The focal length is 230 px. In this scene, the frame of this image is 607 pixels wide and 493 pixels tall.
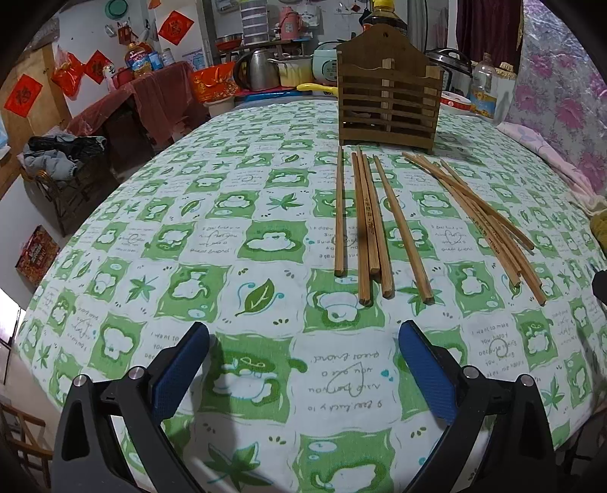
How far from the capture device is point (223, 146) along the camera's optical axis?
0.322m

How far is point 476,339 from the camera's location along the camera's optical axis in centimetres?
10.3

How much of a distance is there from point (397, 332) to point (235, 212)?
0.155m

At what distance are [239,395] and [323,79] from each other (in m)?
1.091

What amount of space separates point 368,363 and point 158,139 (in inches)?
74.93

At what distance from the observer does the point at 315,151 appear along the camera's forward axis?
0.913ft

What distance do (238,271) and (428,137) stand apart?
1.025ft

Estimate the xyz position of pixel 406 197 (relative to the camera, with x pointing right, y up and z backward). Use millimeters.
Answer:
(96, 58, -202)

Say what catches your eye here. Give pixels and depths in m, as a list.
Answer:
- green-and-white tablecloth (266, 243): 0.163 m
- slatted wooden holder (391, 110): 0.252 m

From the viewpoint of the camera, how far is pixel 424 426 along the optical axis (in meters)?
0.076

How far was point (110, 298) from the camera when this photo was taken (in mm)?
130

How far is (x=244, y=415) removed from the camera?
86 mm

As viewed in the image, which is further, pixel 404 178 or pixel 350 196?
pixel 404 178

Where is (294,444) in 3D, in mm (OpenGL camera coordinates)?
(-4, -80, -77)

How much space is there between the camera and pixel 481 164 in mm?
272

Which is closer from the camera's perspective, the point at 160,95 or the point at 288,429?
the point at 288,429

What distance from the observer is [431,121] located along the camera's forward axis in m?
0.253

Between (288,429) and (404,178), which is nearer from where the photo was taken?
(288,429)
